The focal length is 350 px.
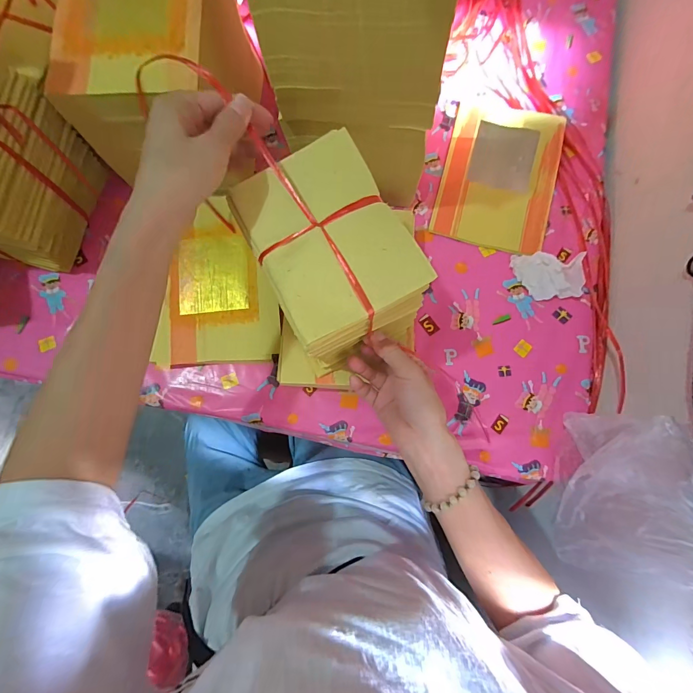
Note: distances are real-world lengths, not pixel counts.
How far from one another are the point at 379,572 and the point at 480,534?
103mm

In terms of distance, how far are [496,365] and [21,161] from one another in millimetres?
603

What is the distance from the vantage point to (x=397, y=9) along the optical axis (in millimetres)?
267

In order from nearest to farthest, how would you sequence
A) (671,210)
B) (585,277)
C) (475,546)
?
(475,546) < (671,210) < (585,277)

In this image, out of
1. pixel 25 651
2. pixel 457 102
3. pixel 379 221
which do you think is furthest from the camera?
pixel 457 102

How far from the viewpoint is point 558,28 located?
0.565 meters

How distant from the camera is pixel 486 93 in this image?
54.6cm

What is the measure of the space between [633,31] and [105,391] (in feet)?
2.884

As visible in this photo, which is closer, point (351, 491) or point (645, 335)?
point (645, 335)

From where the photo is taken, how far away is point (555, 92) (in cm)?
54.7

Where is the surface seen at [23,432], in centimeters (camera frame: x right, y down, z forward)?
(-21.6, 5.8, 23.3)

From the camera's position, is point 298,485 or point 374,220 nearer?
point 374,220

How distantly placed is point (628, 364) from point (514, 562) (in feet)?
0.900

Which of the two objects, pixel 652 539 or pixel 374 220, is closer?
pixel 374 220

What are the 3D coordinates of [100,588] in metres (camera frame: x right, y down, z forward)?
(-0.172, 0.169, 0.244)

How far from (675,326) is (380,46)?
401 mm

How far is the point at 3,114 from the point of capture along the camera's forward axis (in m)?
0.351

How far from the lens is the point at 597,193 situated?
19.98 inches

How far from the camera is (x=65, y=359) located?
23.5cm

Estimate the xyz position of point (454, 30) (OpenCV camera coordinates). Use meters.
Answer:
(0.174, -0.507, 0.561)

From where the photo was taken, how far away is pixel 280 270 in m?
0.287

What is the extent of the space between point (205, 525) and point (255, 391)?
0.967ft

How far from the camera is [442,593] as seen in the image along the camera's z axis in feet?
0.983
